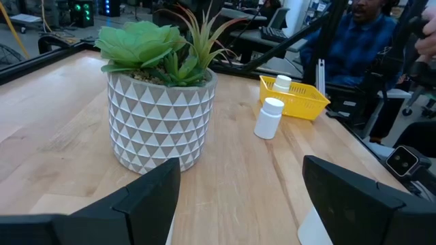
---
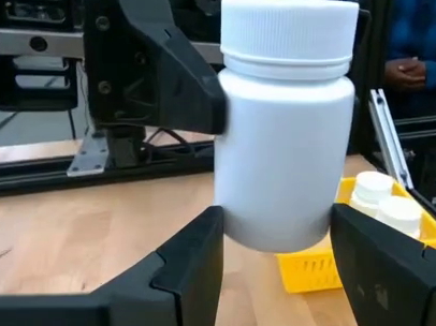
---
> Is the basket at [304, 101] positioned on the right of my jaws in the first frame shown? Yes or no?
yes
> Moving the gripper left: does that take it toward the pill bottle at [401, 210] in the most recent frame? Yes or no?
no
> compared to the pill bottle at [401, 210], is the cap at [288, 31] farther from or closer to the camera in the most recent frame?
closer
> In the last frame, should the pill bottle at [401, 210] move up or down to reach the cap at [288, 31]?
up
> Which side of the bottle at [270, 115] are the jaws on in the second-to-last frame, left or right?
left
